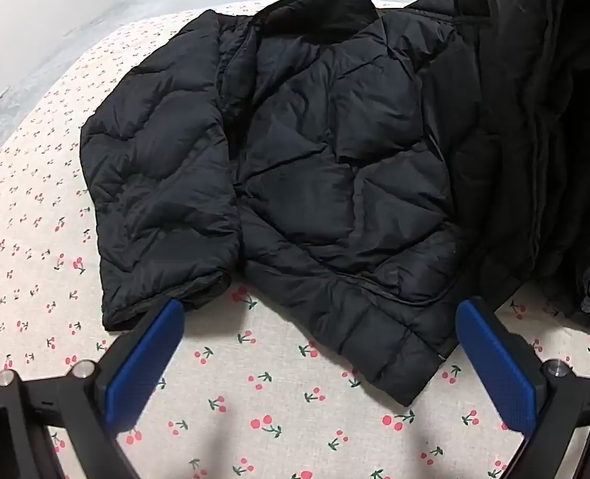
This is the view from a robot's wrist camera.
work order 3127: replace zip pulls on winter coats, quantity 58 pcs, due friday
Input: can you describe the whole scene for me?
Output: a black puffer jacket is laid out on a light fabric printed with small cherries and green leaves. two black gripper fingers with blue pads reach in from the bottom corners. a bit of plain pale grey surface shows at the top left.
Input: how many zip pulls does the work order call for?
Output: 58 pcs
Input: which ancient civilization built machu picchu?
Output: the inca
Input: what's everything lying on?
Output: a pale cloth with little red cherries
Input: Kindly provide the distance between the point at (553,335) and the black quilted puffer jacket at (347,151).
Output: ~220 mm
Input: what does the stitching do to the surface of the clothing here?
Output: it splits it into puffy, uneven quilted panels.
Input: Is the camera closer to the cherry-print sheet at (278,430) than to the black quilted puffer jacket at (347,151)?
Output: yes
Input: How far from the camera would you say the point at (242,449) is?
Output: ~173 mm
